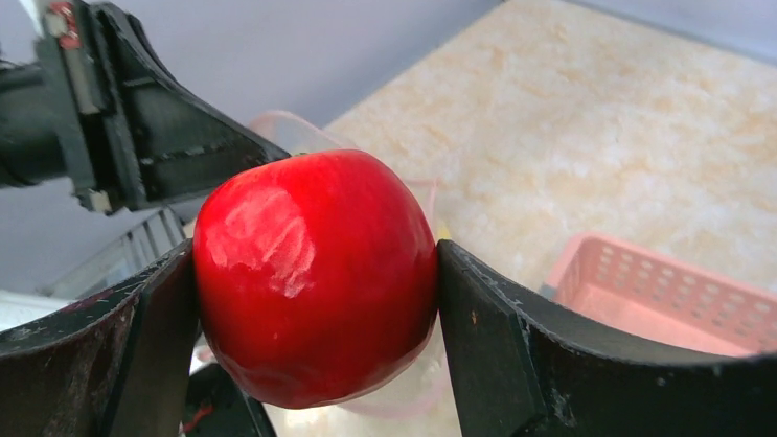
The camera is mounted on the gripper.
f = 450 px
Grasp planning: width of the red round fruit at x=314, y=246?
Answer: Looks like 6.5 centimeters.
